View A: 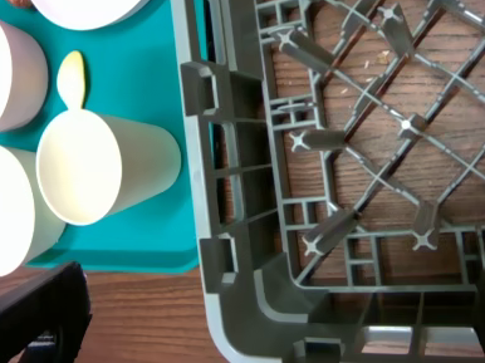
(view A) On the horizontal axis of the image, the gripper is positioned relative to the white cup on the right.
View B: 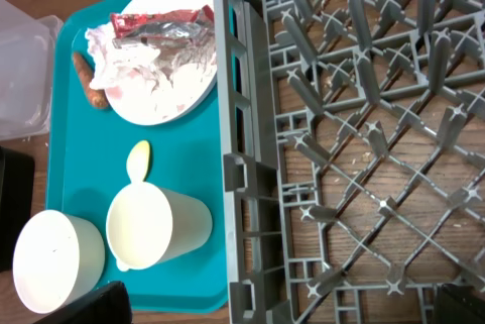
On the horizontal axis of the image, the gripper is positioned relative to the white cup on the right.
